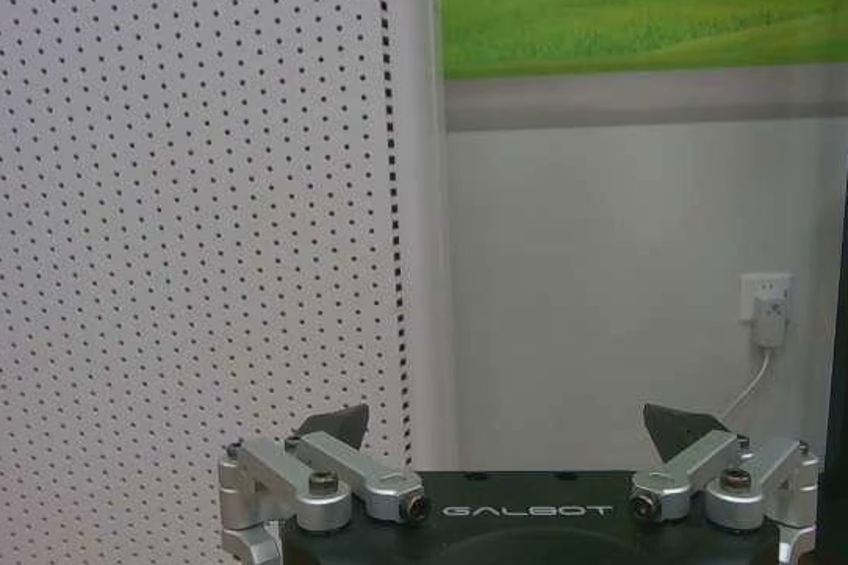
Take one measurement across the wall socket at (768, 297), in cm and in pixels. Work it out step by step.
Real size: about 7.9 cm
Edge pixels: (740, 297), (789, 297)
Size in the image = 789 - 740 = 49 px
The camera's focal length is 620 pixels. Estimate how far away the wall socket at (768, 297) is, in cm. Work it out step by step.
Depth = focal length * real size / size in the image = 620 * 7.9 / 49 = 100.0 cm
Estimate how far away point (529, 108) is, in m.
1.01
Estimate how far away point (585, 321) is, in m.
1.07
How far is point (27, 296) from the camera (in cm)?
54.9
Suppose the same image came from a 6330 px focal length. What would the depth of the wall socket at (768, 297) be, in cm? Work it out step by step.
Depth = focal length * real size / size in the image = 6330 * 7.9 / 49 = 1020.6 cm
